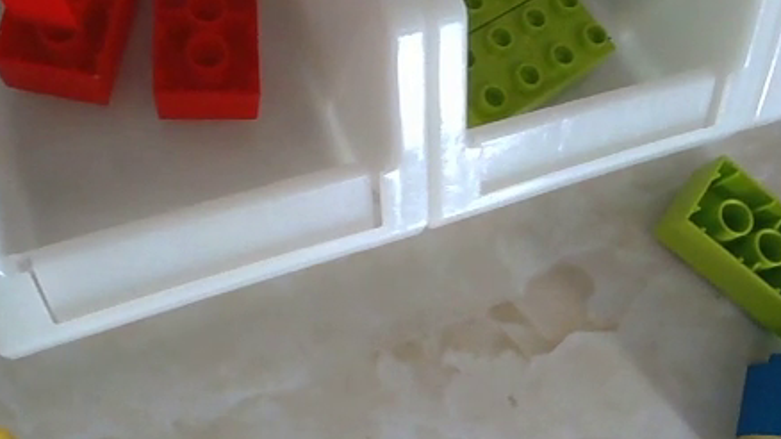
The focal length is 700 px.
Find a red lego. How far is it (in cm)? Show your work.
Location: (207, 59)
Edge pixels: (156, 17), (257, 17)
Size in pixels = 257 - 156 = 101 px
True size: about 3.2 cm
Distance from the camera = focal length * true size / size in pixels = 700 * 3.2 / 101 = 22.2 cm
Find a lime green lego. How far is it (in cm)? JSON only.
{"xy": [778, 268], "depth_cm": 24.4}
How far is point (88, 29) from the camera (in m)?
0.21
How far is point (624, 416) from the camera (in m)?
0.23
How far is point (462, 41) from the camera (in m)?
0.17
